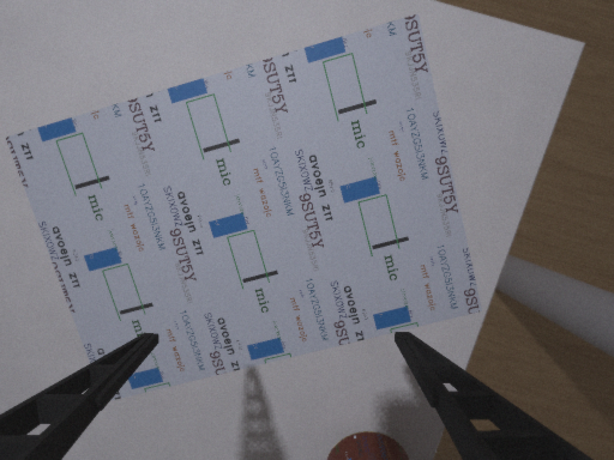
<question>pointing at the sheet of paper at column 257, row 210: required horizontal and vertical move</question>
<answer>It needs 2.1 cm left and 4.2 cm up.</answer>
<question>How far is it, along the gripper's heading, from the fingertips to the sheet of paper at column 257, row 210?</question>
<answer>About 10.9 cm, forward only.</answer>
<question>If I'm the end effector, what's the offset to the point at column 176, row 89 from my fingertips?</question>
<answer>7.5 cm left, 12.5 cm up and 11.4 cm forward to get there.</answer>
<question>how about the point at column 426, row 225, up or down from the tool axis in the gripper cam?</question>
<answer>Head up to aim at the point at column 426, row 225.</answer>
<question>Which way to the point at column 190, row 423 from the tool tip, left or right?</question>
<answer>From what I can see, left.</answer>
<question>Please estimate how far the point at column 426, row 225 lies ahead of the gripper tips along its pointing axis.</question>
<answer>Still 10.3 cm.</answer>
